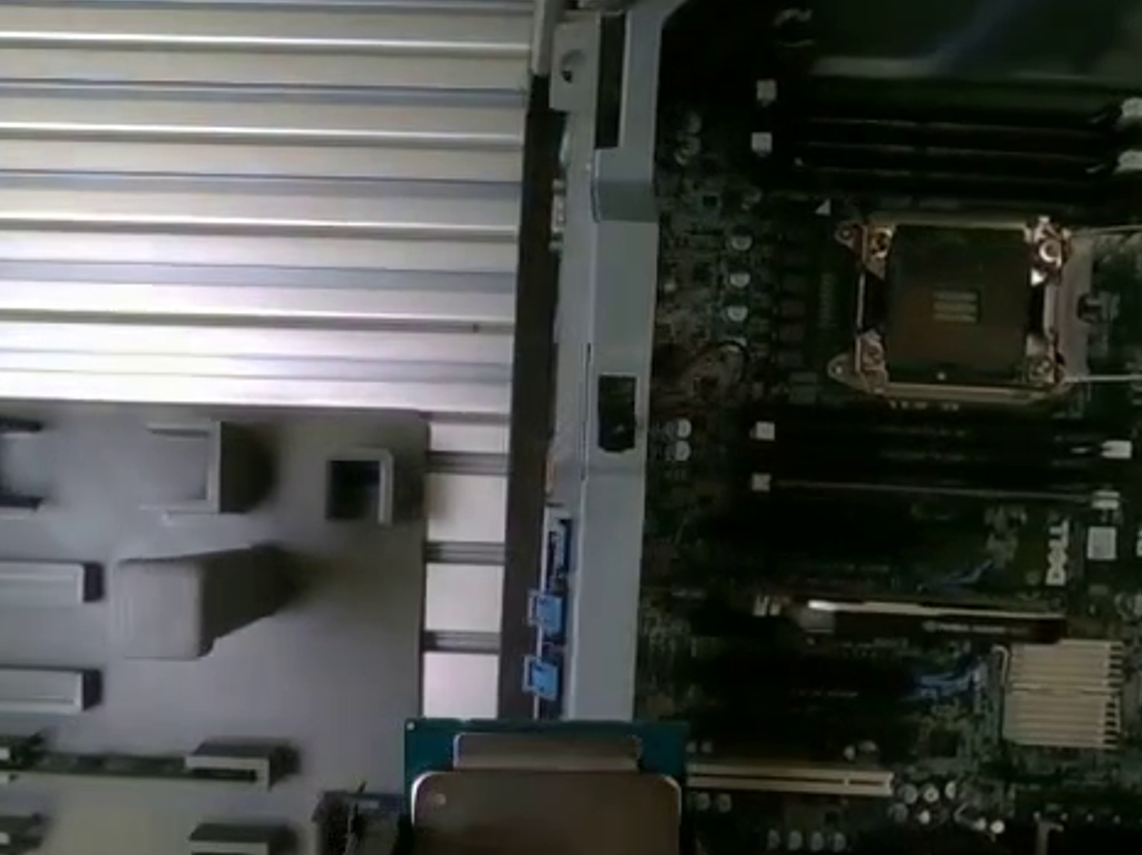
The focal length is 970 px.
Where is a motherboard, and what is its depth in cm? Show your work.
Location: (1001, 464)
Edge pixels: (943, 89), (943, 831)
Size in pixels = 831 − 89 = 742 px
Actual size ≈ 30.8 cm
Depth = focal length × actual size ÷ size in pixels = 970 × 30.8 ÷ 742 = 40.3 cm
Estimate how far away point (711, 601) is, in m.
0.404
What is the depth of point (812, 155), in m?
0.394
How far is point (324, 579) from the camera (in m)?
0.423
